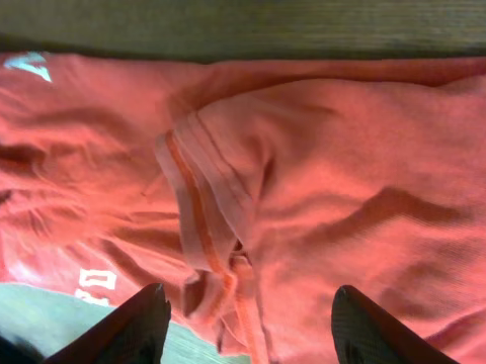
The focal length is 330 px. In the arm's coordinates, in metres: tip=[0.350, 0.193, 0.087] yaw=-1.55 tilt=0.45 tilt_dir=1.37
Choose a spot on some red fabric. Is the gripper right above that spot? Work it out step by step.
Red fabric: at (259, 182)
Going straight down, the gripper lands at: (316, 208)
Offset right in the picture ≈ -0.028 m
Offset up in the picture ≈ 0.010 m
Picture right, in the arm's axes = (cos(yaw), sin(yaw)) = (cos(-1.55), sin(-1.55)) = (0.021, -1.000)
Picture up, in the arm's axes = (-sin(yaw), cos(yaw)) = (1.000, 0.021)
Move = offset right · picture right + offset up · picture up = -0.028 · (0.021, -1.000) + 0.010 · (1.000, 0.021) = (0.009, 0.028) m
New position = tip + move = (0.350, 0.193) + (0.009, 0.028) = (0.359, 0.221) m
Length of the move = √(0.009² + 0.028²) = 0.029 m
Lined up (within 0.02 m)? 0.029 ≥ 0.02, so no
